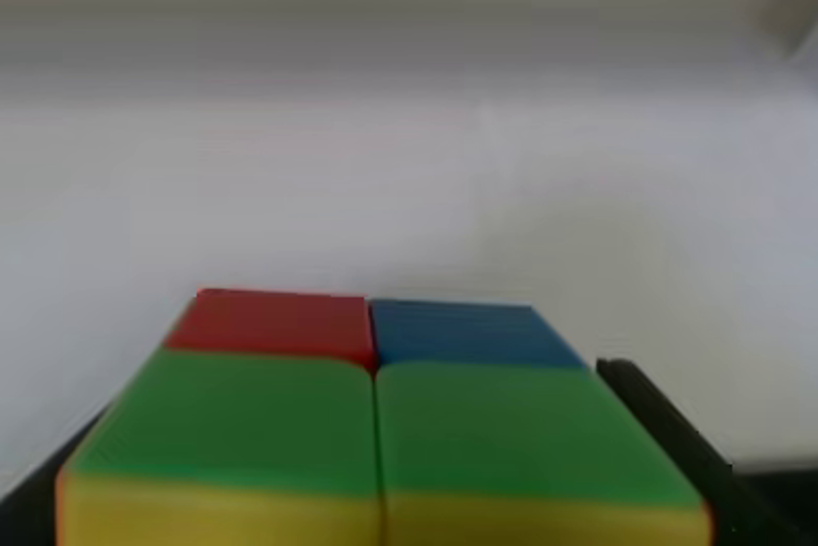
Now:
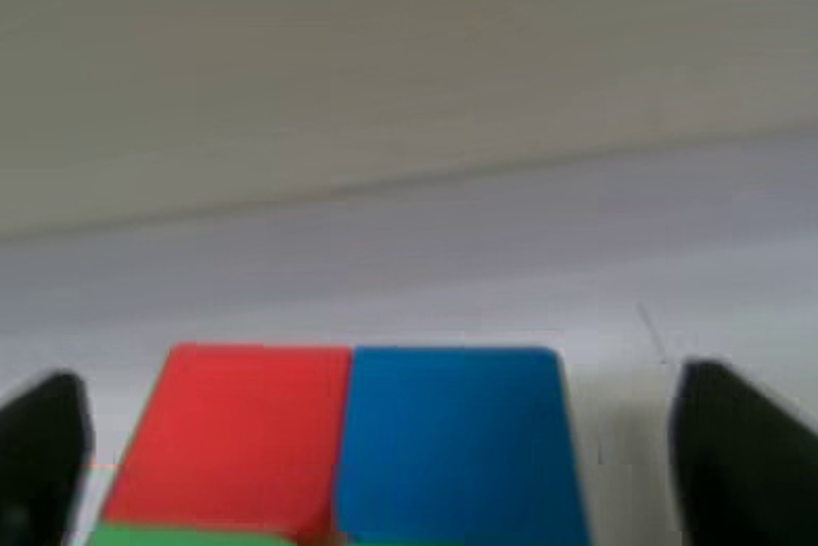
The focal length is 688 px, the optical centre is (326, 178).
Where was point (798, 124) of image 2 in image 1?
[582, 15]
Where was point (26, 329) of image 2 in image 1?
[67, 72]
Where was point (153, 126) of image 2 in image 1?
out of view
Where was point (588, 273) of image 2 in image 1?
[436, 87]
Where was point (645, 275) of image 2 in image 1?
[467, 93]
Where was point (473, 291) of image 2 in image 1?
[366, 88]
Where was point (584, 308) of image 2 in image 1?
[429, 106]
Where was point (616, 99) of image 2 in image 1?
out of view
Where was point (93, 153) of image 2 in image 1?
out of view
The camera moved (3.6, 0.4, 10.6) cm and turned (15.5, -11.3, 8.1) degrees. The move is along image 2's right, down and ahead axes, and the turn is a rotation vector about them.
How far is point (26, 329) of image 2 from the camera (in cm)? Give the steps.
In image 1: (67, 72)
Lens distortion: small
Without the rotation = (67, 72) rotated by (-15.5, 11.3, -8.1) degrees = (214, 286)
Shift in x = 214 - 26 = 188 px
Pixels from centre = 214 - 326 = -112 px
Depth = (focal length × move right - pixels from centre × move ahead) / shift = (688 × 3.6 - (-112) × 10.6) / 188 = (2476.8 - (-1187.2)) / 188 = 3664 / 188 = 19.5 cm
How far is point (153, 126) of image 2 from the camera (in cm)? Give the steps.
In image 1: out of view, so can't triangulate
Depth by eye ≈ 19.7 cm
